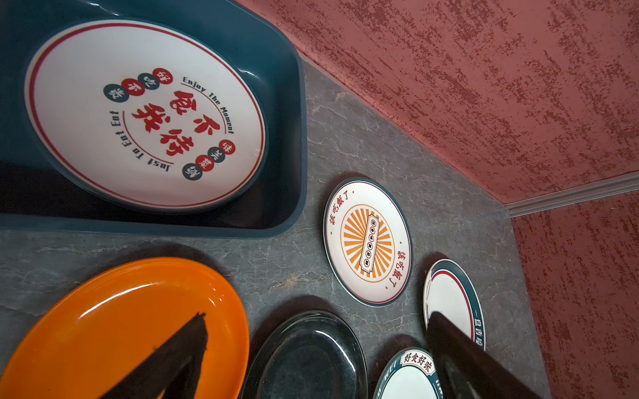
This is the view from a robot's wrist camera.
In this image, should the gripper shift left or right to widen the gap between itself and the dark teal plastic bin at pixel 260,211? Right.
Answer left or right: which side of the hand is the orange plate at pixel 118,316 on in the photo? Left.
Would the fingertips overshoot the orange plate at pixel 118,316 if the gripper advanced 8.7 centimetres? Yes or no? Yes.
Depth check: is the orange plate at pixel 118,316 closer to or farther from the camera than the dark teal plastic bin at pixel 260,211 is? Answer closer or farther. Closer.
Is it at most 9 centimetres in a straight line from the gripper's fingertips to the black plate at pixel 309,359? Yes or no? No.
